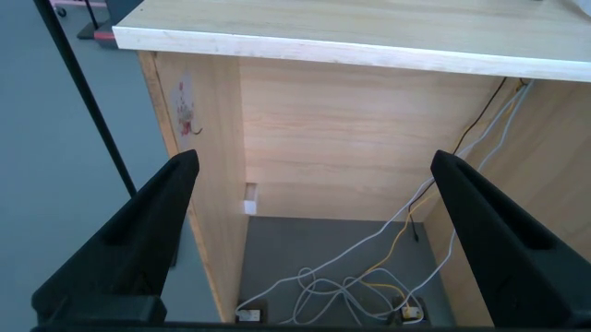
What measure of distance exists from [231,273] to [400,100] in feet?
2.18

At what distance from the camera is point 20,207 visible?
124.1cm

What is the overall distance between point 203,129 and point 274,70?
1.287 ft

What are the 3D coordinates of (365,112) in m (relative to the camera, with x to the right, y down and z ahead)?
(0.197, -0.176, 0.902)

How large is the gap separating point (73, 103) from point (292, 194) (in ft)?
4.12

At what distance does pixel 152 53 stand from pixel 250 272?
3.097 ft

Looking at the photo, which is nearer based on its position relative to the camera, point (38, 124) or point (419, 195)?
point (419, 195)

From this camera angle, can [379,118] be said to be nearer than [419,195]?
Yes

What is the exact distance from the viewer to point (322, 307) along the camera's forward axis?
3.471 ft

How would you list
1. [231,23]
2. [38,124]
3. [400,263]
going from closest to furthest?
[231,23], [400,263], [38,124]

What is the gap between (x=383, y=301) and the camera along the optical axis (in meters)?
1.09

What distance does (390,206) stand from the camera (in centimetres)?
122.4

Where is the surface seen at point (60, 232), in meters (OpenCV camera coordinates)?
(-0.884, 0.222, 1.182)

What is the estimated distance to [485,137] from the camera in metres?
0.95

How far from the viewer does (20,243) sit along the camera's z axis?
1.15 metres

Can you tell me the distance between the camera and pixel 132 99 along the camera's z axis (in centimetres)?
164.8

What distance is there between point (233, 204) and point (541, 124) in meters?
0.79

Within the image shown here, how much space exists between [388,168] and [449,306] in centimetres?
52.8

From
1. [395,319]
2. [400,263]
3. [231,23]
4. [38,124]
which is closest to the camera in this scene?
[231,23]

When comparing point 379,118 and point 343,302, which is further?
point 343,302

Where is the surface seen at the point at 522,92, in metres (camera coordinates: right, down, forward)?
(0.580, -0.209, 0.812)

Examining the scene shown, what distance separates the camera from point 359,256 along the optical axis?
46.36 inches

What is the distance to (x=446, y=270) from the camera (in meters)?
1.13
